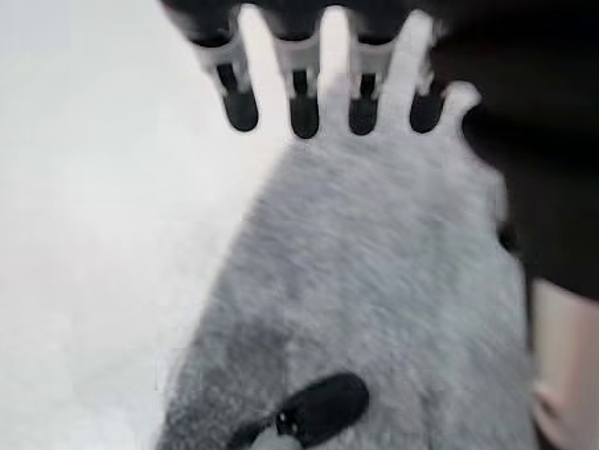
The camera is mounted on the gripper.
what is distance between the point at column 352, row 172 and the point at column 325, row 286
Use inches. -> 8.1
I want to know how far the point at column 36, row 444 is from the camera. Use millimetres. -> 562
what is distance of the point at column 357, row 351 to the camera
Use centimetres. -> 59.6
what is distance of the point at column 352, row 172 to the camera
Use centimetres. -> 70.8
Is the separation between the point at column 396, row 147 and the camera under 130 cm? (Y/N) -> Y.
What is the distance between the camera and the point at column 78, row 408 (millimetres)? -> 577
